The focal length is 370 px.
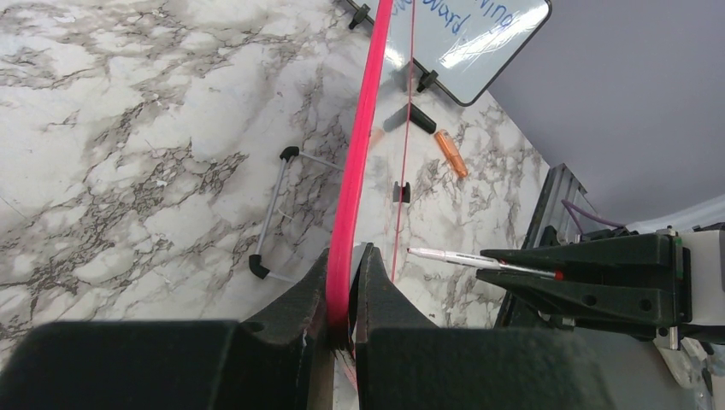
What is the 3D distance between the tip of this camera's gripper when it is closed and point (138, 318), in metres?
0.223

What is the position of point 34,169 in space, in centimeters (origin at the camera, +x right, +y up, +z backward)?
(-25.4, 3.0, -28.0)

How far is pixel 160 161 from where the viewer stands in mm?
336

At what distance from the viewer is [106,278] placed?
279 millimetres

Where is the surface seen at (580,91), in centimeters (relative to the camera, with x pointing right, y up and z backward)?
(42.1, 23.1, -72.1)

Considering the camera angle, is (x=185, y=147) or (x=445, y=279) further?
(x=445, y=279)

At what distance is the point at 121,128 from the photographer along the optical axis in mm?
327

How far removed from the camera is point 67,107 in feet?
1.015

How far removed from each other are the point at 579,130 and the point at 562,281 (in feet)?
2.021

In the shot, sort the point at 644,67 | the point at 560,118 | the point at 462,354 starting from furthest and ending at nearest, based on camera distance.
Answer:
the point at 560,118 > the point at 644,67 > the point at 462,354

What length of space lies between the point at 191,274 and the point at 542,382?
329 millimetres

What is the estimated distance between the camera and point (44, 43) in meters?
0.318

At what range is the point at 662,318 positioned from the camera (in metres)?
0.226

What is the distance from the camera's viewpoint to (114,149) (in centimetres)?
31.8

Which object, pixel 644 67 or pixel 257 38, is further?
pixel 644 67

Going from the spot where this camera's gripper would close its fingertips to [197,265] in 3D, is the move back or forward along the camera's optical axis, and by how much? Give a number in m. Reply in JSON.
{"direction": "forward", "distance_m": 0.171}

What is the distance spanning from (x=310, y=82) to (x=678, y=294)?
0.431m

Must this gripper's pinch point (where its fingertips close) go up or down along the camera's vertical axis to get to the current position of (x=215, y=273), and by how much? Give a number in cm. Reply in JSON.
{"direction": "down", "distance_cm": 3.8}

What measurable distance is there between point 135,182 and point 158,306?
109mm

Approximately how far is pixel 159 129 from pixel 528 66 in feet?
2.258

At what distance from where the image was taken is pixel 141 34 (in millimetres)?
373

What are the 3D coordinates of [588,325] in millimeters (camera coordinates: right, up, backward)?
(179, -94, -295)

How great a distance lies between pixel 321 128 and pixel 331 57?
0.435 ft

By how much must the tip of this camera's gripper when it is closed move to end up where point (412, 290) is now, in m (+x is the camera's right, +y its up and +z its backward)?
(0.063, -0.080, -0.300)

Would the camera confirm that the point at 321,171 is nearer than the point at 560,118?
Yes

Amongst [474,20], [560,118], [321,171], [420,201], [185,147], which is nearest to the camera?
[185,147]

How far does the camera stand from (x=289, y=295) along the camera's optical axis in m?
0.095
